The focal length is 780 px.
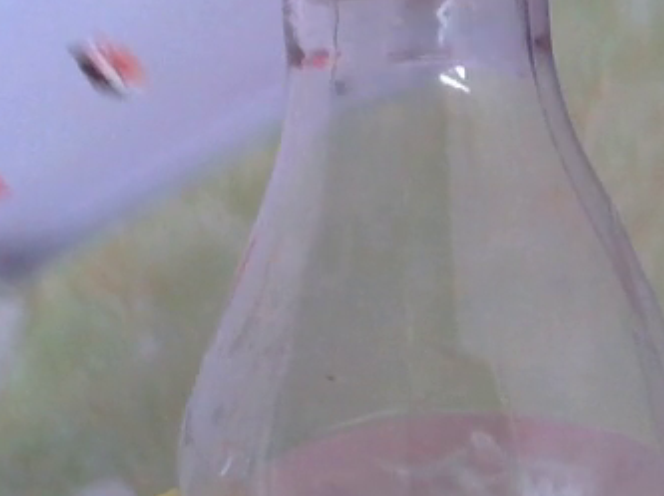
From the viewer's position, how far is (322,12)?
0.077 metres

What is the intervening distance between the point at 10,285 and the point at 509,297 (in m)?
0.635

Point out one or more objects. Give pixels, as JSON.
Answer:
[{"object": "clear plastic bottle", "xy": [441, 333]}]

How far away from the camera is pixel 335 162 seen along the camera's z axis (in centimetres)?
7.7

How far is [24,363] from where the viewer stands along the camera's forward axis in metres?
0.619

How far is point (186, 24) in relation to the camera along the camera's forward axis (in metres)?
0.553

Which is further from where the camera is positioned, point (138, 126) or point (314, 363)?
point (138, 126)

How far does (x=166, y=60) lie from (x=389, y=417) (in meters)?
0.539

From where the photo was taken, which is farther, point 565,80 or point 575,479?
point 565,80

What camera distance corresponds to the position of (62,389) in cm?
58.9

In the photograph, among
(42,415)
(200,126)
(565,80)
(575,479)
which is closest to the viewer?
(575,479)

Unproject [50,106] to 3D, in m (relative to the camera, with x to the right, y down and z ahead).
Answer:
(-0.197, -0.101, 0.580)

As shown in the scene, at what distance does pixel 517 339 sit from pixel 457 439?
1.1 centimetres

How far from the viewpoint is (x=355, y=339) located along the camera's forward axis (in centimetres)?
7.2

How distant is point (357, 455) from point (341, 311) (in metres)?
0.013

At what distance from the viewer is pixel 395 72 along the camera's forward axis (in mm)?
75

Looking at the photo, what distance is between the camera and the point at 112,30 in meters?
0.543

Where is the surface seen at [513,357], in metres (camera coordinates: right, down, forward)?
(0.017, 0.010, 0.070)
